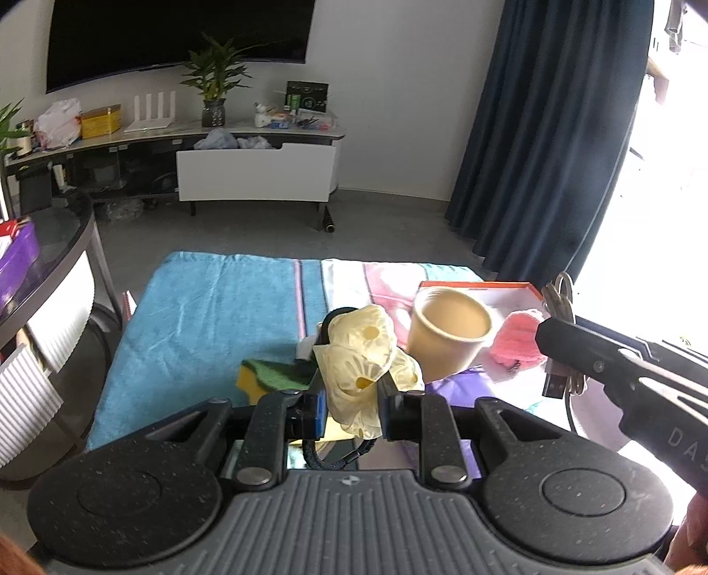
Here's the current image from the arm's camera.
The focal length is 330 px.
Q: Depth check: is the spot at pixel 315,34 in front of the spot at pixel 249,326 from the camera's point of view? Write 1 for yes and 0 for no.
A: 0
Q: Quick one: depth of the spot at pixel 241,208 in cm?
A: 146.5
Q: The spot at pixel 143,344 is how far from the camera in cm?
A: 34.6
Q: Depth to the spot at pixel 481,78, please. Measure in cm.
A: 133.3
